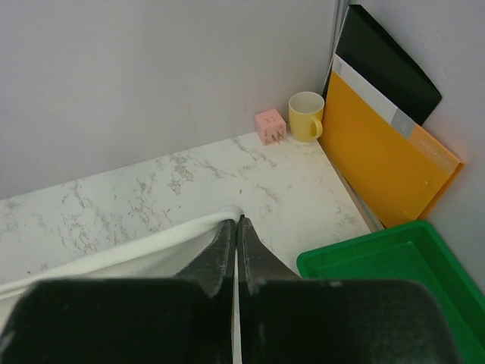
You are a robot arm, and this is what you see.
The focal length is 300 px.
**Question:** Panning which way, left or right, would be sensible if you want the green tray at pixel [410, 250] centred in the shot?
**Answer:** right

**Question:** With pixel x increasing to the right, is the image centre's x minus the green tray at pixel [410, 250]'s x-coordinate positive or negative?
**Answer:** negative

